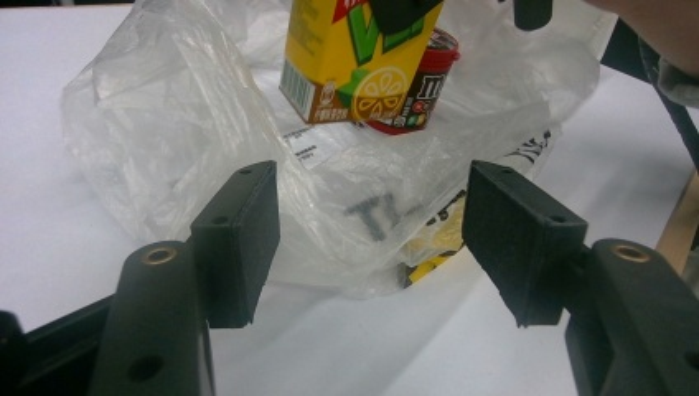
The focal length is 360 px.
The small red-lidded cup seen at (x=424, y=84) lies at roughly twenty-seven centimetres from the camera.
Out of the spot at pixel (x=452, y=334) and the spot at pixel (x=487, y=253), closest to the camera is the spot at pixel (x=487, y=253).
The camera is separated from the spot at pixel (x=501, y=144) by twenty-two centimetres.
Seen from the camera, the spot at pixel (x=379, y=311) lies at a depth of eighteen centimetres.
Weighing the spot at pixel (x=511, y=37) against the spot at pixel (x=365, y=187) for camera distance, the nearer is the spot at pixel (x=365, y=187).
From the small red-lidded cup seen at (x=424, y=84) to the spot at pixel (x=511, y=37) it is nine centimetres.
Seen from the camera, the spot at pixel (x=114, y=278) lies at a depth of seventeen centimetres.
